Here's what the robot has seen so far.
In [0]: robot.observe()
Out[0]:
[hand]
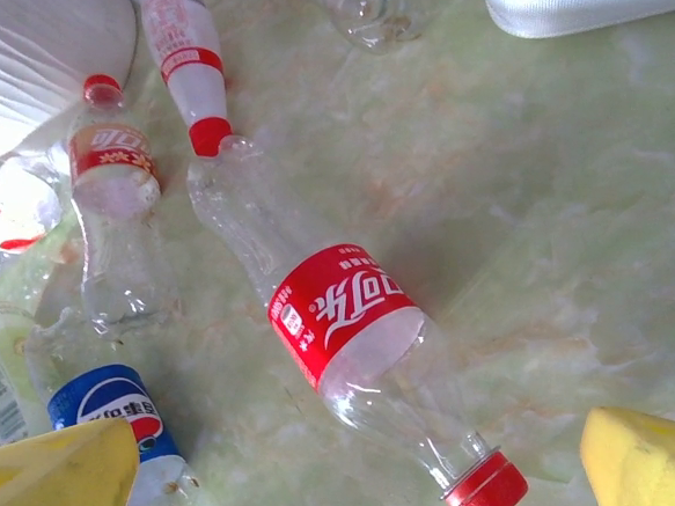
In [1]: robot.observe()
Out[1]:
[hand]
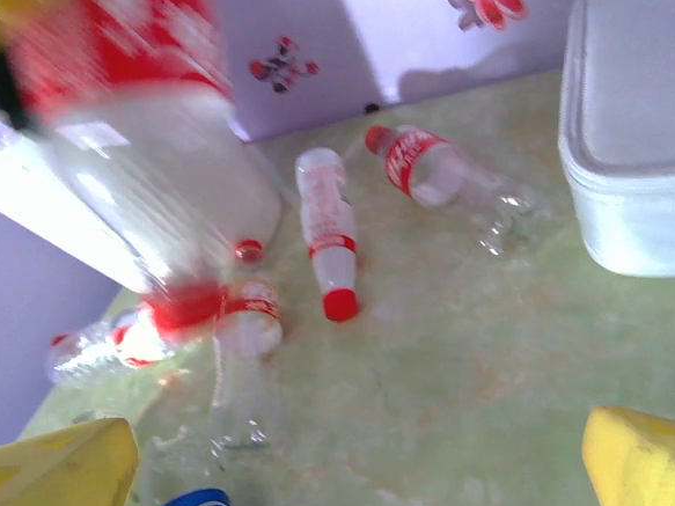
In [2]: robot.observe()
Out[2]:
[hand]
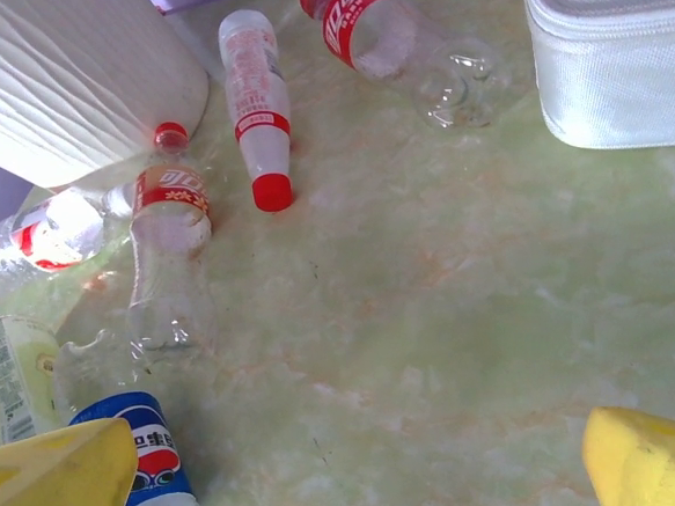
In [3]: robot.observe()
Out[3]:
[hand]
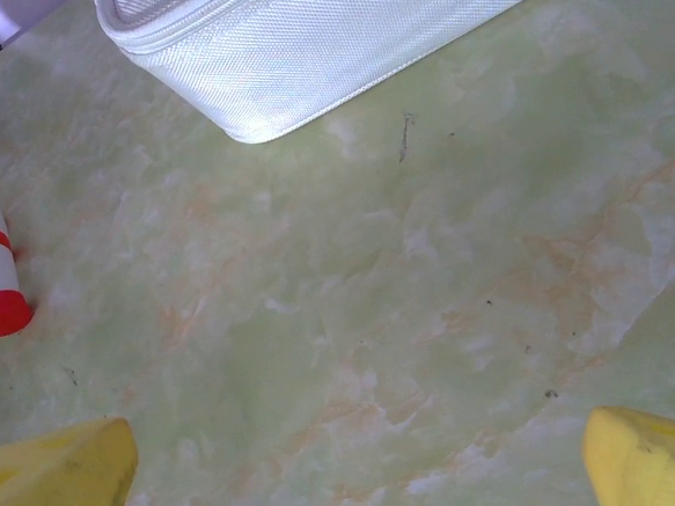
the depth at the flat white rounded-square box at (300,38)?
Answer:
about 20.2 cm
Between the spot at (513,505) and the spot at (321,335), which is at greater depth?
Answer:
the spot at (321,335)
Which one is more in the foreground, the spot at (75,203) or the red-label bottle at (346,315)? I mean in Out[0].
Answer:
the red-label bottle at (346,315)
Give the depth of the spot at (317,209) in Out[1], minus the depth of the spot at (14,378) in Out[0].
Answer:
10.8 cm
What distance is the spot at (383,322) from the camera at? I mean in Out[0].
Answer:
about 19.1 cm
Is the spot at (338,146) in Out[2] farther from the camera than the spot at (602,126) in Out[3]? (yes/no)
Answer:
yes
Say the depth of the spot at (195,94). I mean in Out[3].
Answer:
about 22.6 cm
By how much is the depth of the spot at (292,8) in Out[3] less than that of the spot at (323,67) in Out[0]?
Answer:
12.9 cm
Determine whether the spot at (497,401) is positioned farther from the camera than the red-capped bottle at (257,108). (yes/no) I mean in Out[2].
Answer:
no
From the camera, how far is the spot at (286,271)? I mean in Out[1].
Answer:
about 50.3 cm
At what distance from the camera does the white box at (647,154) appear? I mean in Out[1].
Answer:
about 24.0 cm
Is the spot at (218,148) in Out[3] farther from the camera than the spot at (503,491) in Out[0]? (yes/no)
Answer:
yes
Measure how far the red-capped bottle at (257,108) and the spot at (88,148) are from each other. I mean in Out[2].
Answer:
about 17.9 cm
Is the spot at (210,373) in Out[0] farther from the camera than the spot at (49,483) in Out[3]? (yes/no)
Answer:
yes
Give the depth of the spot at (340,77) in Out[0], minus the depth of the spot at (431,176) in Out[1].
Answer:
-8.7 cm
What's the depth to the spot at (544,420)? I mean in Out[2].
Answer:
about 21.8 cm
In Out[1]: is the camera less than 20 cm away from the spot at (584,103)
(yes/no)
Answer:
no
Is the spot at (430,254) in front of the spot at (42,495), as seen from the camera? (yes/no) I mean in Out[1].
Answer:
no
